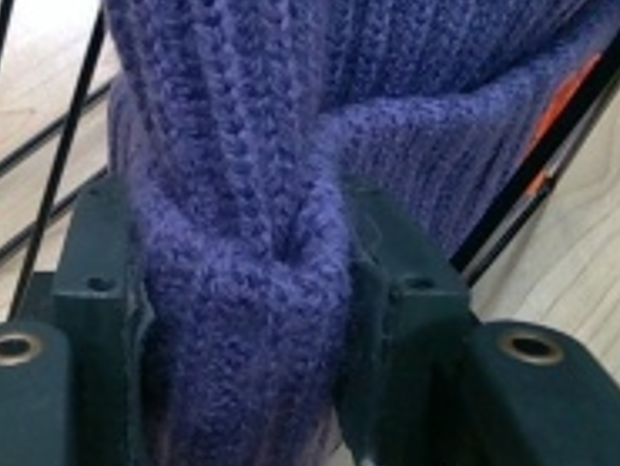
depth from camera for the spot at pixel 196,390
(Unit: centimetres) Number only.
8.0
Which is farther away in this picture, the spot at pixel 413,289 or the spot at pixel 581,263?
spot at pixel 581,263
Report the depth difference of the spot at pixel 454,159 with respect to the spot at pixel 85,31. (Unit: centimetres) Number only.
-19.8
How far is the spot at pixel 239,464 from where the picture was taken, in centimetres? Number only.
8.6
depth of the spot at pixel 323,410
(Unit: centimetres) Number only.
8.7
